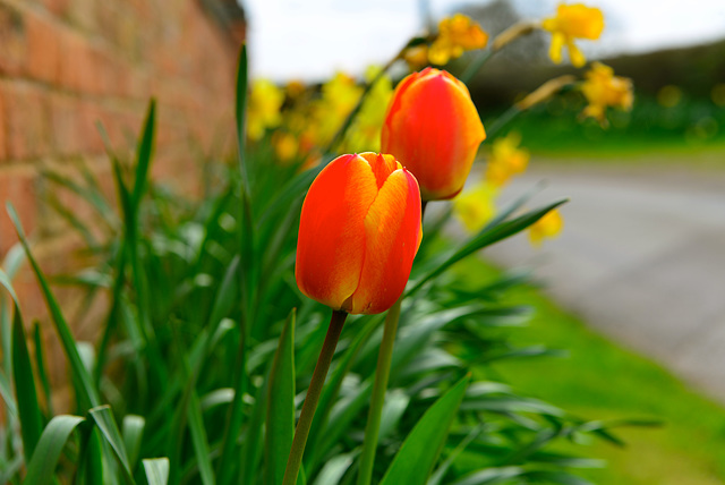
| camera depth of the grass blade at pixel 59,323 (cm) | 46.9 |
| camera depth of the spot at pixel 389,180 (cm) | 36.6 |
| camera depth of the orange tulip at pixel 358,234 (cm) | 36.4 |
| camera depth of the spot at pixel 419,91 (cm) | 43.5 |
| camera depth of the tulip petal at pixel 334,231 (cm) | 36.4 |
